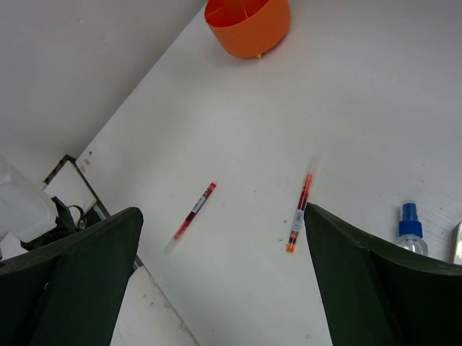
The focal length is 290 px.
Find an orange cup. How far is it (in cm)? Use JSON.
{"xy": [247, 27], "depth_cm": 48.3}
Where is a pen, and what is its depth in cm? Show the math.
Pixel: (177, 237)
Endpoints: (164, 254), (214, 184)
Apparent size = sqrt((214 - 164)^2 + (254 - 184)^2) = 86 px
True size: about 14.3 cm
Distance = focal length * true size / apparent size = 290 * 14.3 / 86 = 48.2 cm
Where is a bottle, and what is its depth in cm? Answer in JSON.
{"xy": [409, 239], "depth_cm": 30.4}
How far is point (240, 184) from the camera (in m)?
0.459
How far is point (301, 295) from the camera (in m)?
0.354
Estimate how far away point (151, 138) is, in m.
0.604
